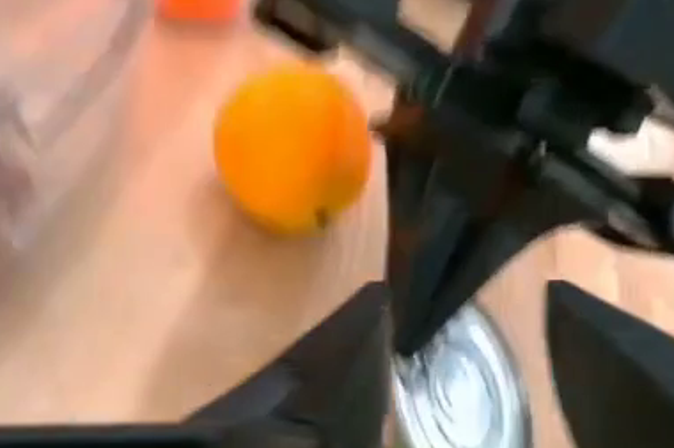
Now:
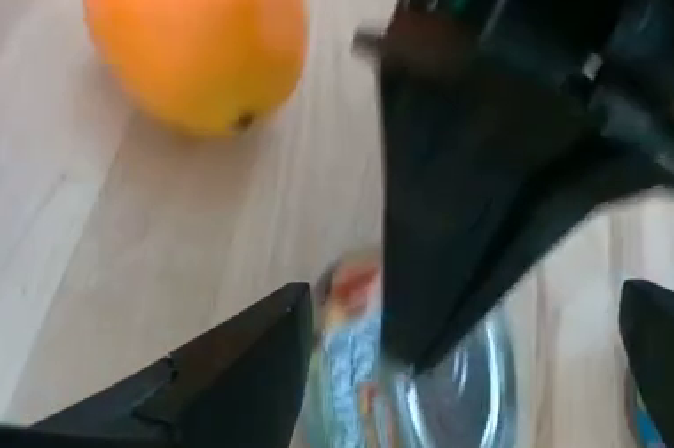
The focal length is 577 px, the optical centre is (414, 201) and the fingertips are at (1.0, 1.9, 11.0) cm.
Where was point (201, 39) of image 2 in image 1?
[295, 154]
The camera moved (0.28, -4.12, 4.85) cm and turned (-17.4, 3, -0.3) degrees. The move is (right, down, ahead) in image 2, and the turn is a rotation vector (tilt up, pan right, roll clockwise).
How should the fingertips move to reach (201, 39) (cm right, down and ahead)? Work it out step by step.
Same point in image 1: (295, 154)
Lens distortion: small
With the camera's turn undone = (295, 154) rotated by (17.4, -3, 0.3) degrees = (253, -36)
Parallax in y = -36 - 39 = -75 px
Pixels from centre = -36 - 201 = -237 px
Depth = (focal length * move down - pixels from centre * move ahead) / parallax = (577 * (-4.12) - (-237) * 4.85) / (-75) = (-2377.24 - (-1149.45)) / (-75) = -1227.79 / (-75) = 16.4 cm
Right of the camera = (x - centre x) * depth / focal length = (201 - 414) * 16.4 / 577 = -6.1 cm
Down from the camera = (y - centre y) * depth / focal length = (39 - 201) * 16.4 / 577 = -4.6 cm
Offset = (right, down, depth) - fingertips = (-6.1, -4.6, 16.4) - (1.0, 1.9, 11.0) = (-7.1, -6.5, 5.4) cm
Between the fingers? no
